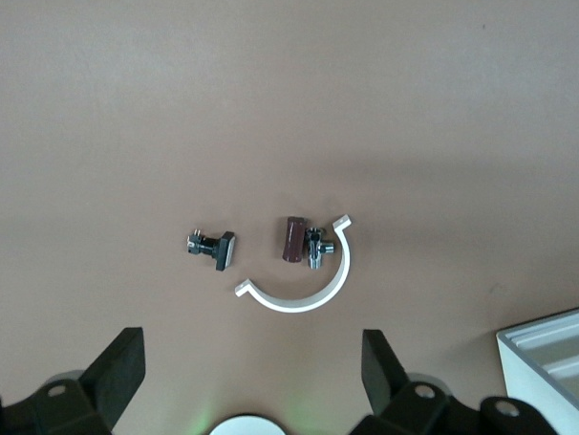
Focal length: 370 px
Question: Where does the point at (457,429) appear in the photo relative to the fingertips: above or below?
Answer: below

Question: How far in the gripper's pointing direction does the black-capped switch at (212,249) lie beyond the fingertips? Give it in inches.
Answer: 14.0

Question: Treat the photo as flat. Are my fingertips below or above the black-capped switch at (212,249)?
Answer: below

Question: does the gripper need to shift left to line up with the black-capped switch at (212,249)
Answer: yes

